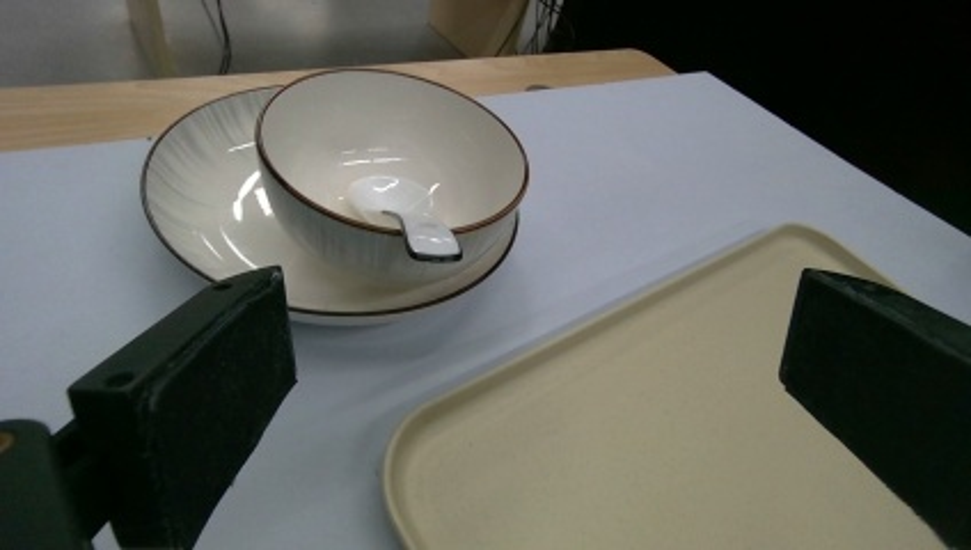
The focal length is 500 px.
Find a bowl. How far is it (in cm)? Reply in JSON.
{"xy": [356, 124], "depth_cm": 24.6}
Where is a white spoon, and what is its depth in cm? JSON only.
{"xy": [383, 195], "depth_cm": 24.9}
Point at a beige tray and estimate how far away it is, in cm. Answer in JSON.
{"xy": [635, 441], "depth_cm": 22.4}
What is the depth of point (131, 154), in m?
0.269
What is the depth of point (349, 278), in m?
0.235
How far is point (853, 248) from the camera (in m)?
0.405
